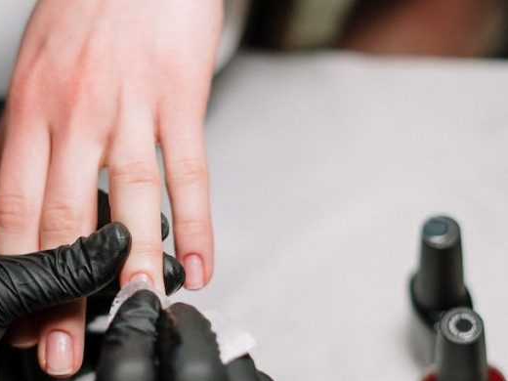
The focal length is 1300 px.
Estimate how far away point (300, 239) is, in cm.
56.9
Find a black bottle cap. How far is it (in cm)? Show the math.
Location: (440, 271)
Edges: (432, 325), (444, 216)
Apparent span = sqrt((444 - 432)**2 + (325 - 216)**2) = 110 px
Physical span ~ 4.2 cm
Depth = focal length * physical span / apparent span = 1300 * 4.2 / 110 = 49.6 cm
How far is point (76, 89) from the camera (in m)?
0.539
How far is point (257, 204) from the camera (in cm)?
58.8
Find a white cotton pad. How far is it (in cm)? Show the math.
Location: (219, 322)
Edges: (121, 289), (252, 346)
Apparent span = sqrt((252 - 121)**2 + (346 - 289)**2) = 143 px
Physical span ~ 4.8 cm
Depth = focal length * physical span / apparent span = 1300 * 4.8 / 143 = 43.6 cm
